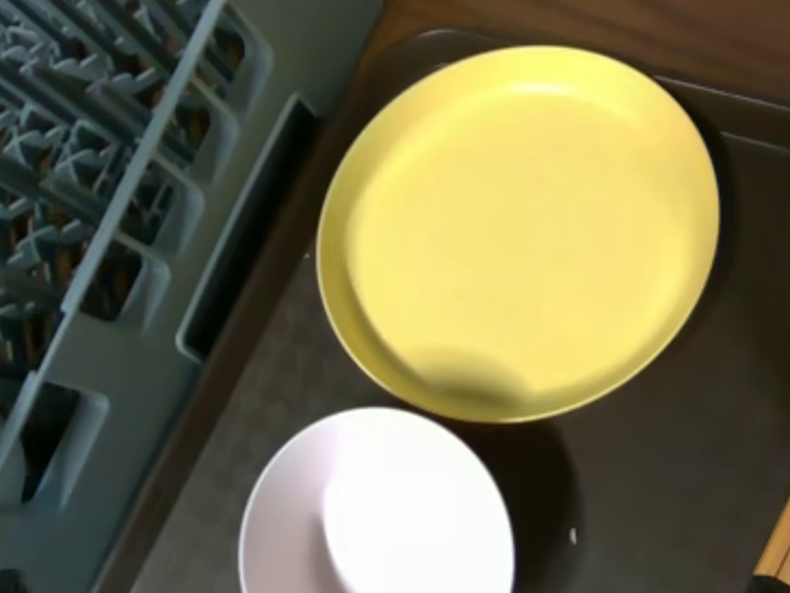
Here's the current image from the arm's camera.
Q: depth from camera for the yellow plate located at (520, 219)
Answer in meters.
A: 0.342
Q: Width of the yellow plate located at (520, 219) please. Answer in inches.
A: 7.2
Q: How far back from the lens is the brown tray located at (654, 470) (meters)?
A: 0.298
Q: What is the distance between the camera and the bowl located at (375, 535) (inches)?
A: 13.0
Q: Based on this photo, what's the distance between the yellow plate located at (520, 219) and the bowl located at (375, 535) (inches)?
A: 6.6
